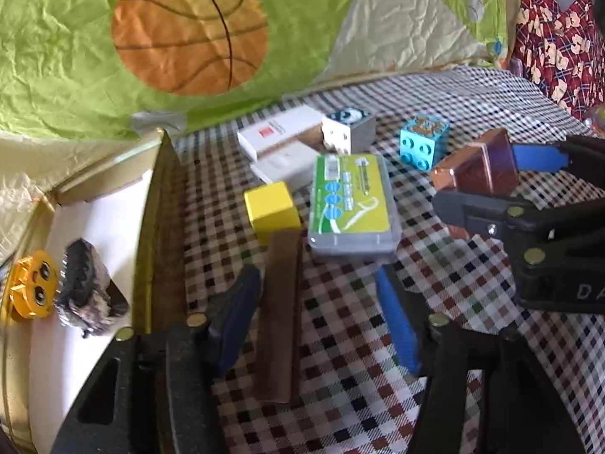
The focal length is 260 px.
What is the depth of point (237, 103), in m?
0.277
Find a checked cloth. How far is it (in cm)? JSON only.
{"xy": [356, 411], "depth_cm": 9.1}
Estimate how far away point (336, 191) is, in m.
0.157
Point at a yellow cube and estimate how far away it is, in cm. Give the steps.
Location: (269, 204)
Edges: (249, 220), (292, 202)
Size in the image = sqrt((292 - 249)^2 + (220 - 202)^2) = 47 px
Actual size: about 2.7 cm
Depth = focal length * actual size / size in the image = 260 * 2.7 / 47 = 14.9 cm
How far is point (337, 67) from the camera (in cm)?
29.2
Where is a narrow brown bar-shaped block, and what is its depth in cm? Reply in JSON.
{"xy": [278, 337], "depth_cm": 9.9}
